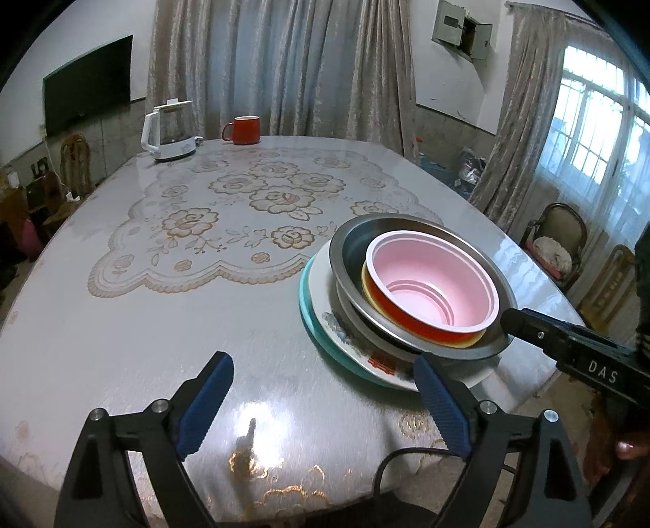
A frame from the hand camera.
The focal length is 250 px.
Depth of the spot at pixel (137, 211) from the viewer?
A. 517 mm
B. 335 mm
B. 335 mm
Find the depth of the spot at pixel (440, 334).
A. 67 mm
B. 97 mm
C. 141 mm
C. 141 mm
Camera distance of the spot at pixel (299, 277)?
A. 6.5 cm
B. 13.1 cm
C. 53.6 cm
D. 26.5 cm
D. 26.5 cm
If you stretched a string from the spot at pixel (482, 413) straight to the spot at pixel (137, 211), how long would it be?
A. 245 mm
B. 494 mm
B. 494 mm
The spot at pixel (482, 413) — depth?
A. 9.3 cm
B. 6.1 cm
B. 6.1 cm
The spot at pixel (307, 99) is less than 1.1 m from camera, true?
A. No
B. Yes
A. No
